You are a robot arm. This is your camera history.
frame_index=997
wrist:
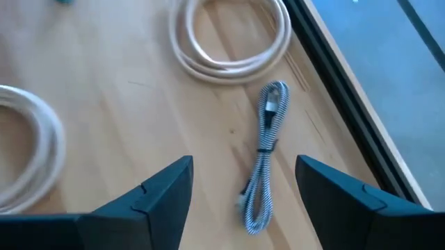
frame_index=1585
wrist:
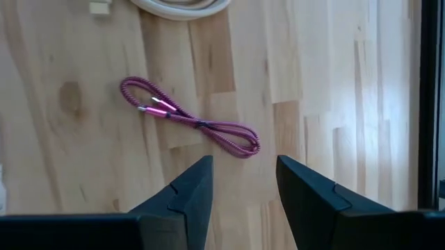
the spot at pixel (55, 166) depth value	7.6 in
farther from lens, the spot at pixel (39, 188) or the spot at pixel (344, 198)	The spot at pixel (39, 188)
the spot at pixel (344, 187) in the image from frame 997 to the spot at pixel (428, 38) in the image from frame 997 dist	69.2 in
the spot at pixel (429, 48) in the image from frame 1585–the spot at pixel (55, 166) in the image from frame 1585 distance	20.0 in
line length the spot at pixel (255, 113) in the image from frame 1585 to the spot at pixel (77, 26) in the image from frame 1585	7.4 in
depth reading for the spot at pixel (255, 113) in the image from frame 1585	10.1 in
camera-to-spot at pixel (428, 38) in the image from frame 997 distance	51.2 in
